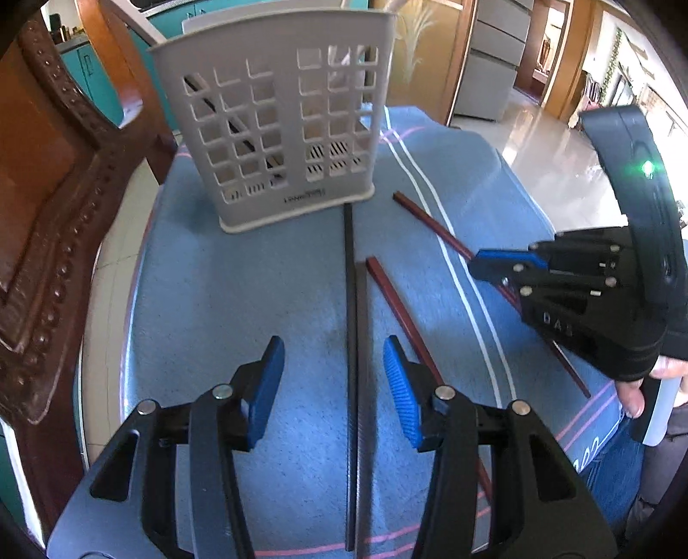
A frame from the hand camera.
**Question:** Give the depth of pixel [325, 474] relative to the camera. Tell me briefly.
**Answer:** Looks like 11 cm.

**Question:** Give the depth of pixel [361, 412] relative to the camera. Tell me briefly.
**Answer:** Around 13 cm.

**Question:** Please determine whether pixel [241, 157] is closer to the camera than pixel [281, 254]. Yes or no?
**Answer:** Yes

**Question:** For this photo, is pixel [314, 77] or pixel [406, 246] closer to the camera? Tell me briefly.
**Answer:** Pixel [314, 77] is closest.

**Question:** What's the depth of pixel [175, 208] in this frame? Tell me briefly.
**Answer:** That's 18 cm.

